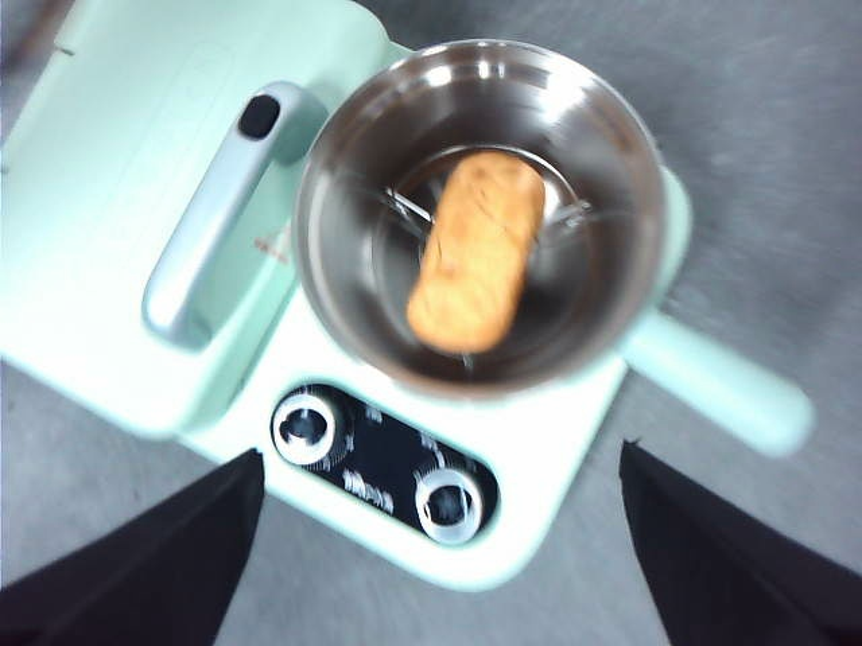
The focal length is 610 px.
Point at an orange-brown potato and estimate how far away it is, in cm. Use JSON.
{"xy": [478, 250], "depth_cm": 25.0}
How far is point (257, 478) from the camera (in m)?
0.120
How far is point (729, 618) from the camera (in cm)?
8.4
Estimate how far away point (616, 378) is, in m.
0.322
